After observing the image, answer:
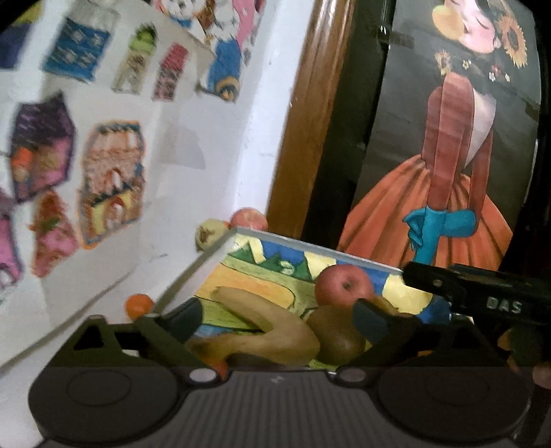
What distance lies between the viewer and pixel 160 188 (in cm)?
25.9

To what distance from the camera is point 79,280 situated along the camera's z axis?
164 mm

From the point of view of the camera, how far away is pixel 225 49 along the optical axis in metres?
0.269

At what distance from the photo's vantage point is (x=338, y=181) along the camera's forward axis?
667 mm

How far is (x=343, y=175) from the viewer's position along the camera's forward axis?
2.162 ft

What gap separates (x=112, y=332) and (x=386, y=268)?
0.415 m

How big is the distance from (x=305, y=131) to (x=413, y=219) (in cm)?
42.1

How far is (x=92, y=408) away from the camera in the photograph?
36 mm

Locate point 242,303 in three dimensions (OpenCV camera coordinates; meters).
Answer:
(-0.035, 0.064, 0.249)

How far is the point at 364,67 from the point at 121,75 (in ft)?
2.071

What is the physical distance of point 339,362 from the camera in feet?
0.686

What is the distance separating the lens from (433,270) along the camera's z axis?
15.0 centimetres

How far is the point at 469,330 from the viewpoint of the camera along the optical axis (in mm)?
69

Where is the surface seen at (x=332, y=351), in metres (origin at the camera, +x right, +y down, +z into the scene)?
(0.049, 0.100, 0.210)

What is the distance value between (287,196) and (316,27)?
35.1cm

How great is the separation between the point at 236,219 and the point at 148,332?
1.184 feet

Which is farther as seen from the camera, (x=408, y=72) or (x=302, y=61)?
(x=408, y=72)

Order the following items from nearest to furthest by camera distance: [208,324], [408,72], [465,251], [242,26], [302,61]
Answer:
[208,324], [242,26], [302,61], [408,72], [465,251]

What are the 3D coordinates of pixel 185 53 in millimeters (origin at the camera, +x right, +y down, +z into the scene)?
(-96, -193, 200)

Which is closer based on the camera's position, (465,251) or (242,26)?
(242,26)

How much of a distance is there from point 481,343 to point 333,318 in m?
0.172

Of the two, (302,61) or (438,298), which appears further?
(302,61)

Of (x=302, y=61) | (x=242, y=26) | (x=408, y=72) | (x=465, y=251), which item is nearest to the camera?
(x=242, y=26)
